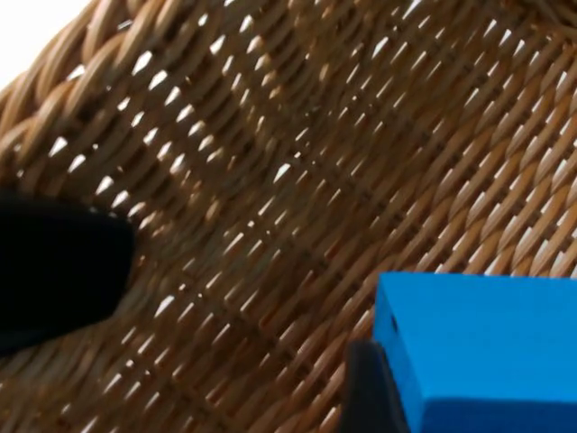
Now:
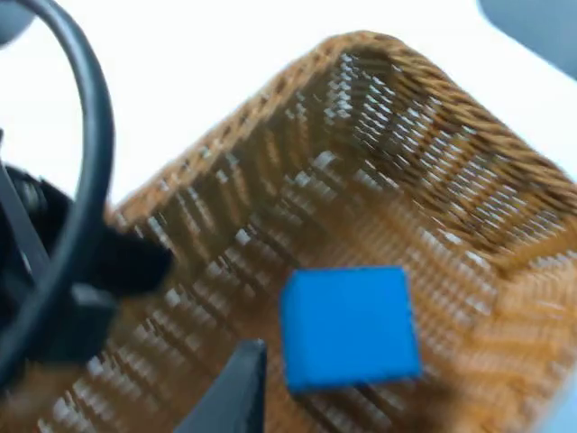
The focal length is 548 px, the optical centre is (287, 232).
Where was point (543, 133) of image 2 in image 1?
out of view
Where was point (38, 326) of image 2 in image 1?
moved
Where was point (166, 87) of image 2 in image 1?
out of view
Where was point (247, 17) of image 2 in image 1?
out of view
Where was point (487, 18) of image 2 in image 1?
out of view
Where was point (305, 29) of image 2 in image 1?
out of view
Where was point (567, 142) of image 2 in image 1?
out of view
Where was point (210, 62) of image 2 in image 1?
out of view
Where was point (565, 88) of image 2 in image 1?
out of view
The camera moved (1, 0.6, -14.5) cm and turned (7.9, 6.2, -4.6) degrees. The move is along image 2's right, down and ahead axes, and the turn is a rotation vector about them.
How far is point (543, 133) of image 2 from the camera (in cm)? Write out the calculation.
In image 1: out of view, so can't triangulate
Depth by eye ~ 45.9 cm
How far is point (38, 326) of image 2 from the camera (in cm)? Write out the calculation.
In image 1: it moved, so can't triangulate
Depth by eye ~ 12.8 cm
